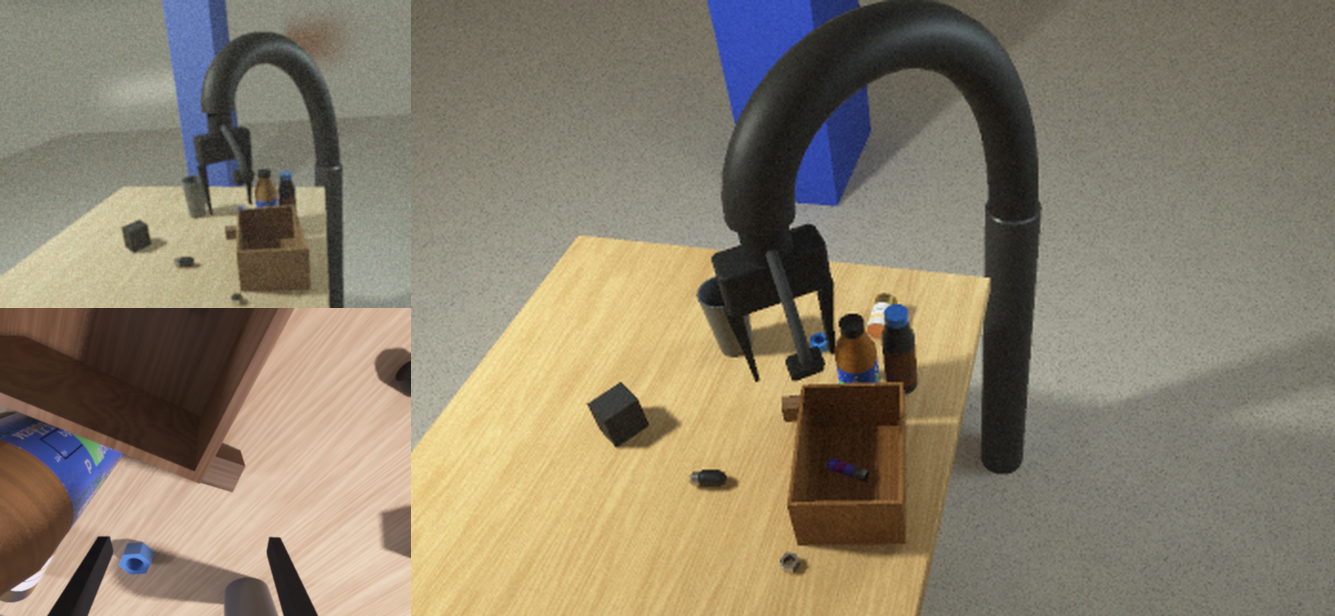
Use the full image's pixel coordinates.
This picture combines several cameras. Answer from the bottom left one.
Input: Find the depth of the bottle at [43, 491]. I need it in centimetres. Digits only.
Output: 7.8
Input: Find the depth of the nut at [135, 564]. I need it in centimetres. Digits only.
Output: 22.7
Input: Find the depth of the block at [225, 469]. I need it in centimetres. Digits only.
Output: 15.9
Input: Find the depth of the point at [94, 536]. I need it in centimetres. Digits only.
Output: 22.1
Input: Find the depth of the point at [122, 354]. I need it in centimetres. Digits only.
Output: 14.9
Input: Find the depth of the point at [21, 432]. I need it in centimetres. Digits only.
Output: 8.7
Input: Estimate the distance from the camera to the point at [332, 494]. I need it in centimetres. Digits only.
Output: 19.8
